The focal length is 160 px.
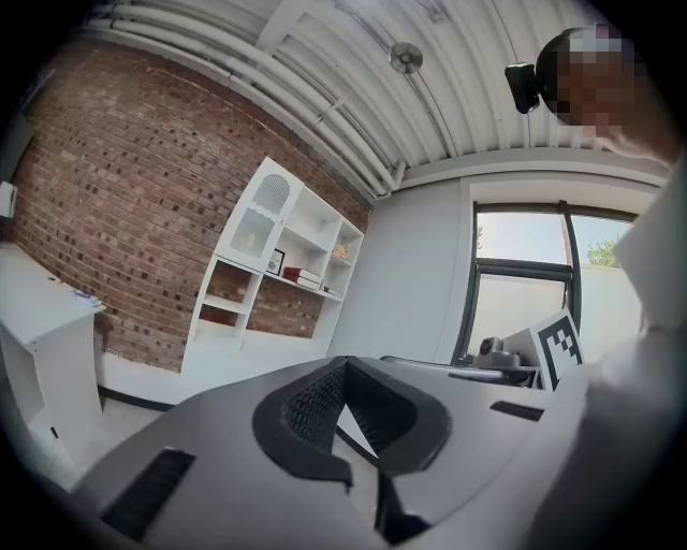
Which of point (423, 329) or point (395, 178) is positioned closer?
point (423, 329)

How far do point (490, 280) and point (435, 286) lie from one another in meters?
0.561

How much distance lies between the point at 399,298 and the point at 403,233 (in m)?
0.643

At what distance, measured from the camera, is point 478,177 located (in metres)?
1.127

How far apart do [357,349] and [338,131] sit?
1988 millimetres

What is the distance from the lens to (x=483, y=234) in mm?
1219

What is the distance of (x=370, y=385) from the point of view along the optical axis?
7.9 centimetres

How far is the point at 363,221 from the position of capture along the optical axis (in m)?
1.846

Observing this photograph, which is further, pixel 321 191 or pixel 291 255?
pixel 321 191

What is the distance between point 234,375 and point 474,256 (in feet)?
6.130

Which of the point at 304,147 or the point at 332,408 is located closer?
the point at 332,408

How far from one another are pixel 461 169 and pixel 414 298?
1303 millimetres

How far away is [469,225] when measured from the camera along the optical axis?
3.599 ft

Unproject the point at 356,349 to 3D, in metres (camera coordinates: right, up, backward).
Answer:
(0.130, -0.656, -1.359)

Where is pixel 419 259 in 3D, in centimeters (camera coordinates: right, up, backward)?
(66.0, 14.0, -131.1)

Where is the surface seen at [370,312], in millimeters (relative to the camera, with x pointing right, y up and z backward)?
(255, -325, -1414)

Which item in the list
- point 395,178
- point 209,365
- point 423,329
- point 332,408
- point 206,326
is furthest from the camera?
point 395,178

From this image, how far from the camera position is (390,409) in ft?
0.211

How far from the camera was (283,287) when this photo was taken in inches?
50.97

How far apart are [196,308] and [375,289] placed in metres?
1.325

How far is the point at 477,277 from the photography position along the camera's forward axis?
3.780 feet

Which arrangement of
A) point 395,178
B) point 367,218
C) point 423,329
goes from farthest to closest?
point 367,218, point 395,178, point 423,329

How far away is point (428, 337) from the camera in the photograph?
1050 millimetres
